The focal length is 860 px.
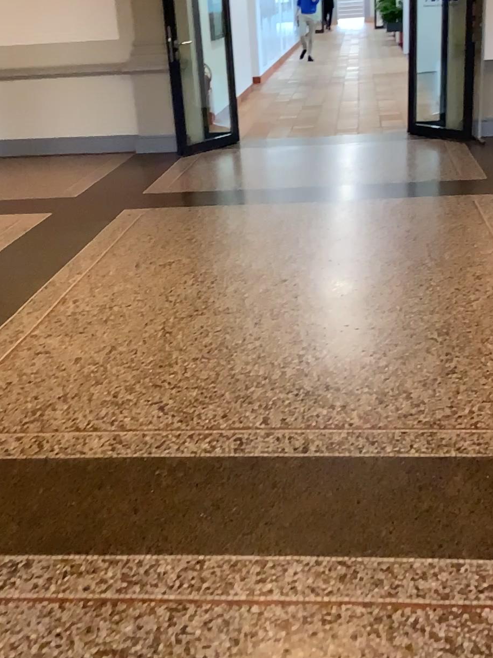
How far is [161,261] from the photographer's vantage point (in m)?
4.98

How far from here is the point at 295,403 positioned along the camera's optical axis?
10.6ft

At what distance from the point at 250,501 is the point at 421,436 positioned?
68 centimetres

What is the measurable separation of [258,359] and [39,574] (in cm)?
152

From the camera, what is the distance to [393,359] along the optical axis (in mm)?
3540

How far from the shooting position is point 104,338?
13.0 feet

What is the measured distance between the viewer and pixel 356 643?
2029 mm

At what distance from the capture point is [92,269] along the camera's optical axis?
194 inches

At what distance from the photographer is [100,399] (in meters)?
3.36

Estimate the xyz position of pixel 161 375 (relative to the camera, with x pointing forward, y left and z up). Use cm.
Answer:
(354, 35, -19)

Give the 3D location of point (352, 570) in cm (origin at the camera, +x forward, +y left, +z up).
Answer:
(228, -28, -63)

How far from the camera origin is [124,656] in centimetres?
205

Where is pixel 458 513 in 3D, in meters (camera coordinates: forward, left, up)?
(2.49, -0.61, -0.53)

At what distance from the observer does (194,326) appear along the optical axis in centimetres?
403

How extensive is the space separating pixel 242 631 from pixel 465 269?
284 cm
